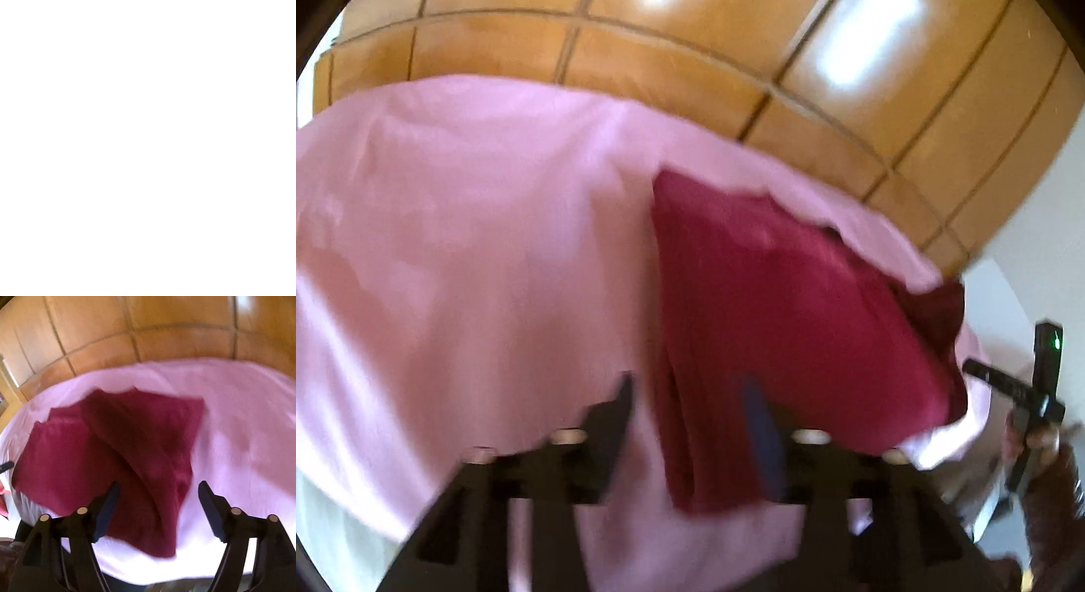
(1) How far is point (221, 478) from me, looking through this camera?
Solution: 0.169 meters
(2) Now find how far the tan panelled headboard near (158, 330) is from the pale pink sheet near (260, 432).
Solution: 0.467 meters
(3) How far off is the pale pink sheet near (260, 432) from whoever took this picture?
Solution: 0.195 meters
